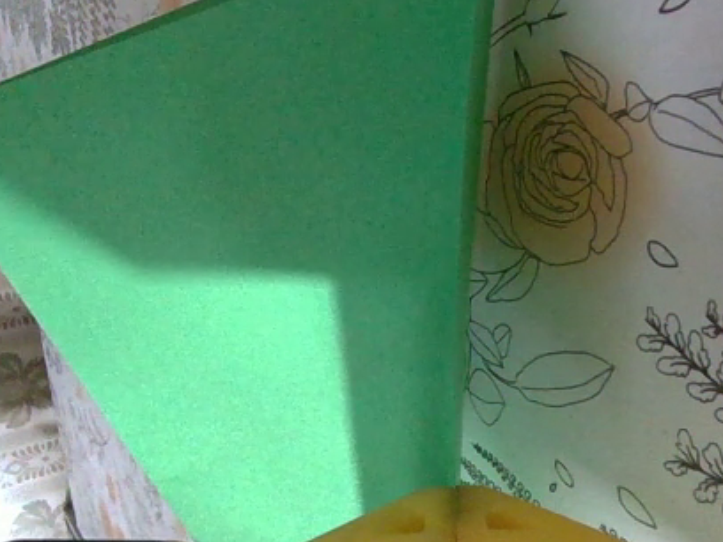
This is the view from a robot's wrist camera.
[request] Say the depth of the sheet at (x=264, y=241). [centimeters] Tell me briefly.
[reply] The distance between the lens and the sheet at (x=264, y=241) is 11.7 centimeters.
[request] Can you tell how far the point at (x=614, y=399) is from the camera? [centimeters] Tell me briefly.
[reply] The depth of the point at (x=614, y=399) is 9.3 centimeters.
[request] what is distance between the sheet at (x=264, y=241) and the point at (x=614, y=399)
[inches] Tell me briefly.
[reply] The point at (x=614, y=399) lies at a distance from the sheet at (x=264, y=241) of about 2.4 inches.
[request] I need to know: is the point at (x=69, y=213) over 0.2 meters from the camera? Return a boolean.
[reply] False
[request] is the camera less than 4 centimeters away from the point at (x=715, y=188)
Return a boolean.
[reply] False
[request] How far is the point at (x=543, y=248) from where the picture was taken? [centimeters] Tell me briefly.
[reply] The z-distance from the camera to the point at (x=543, y=248) is 10.0 centimeters.
